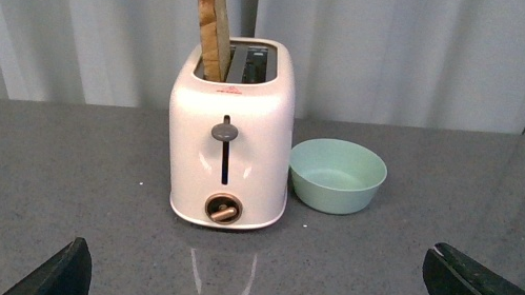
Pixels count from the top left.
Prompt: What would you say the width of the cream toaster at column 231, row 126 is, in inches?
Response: about 4.8 in

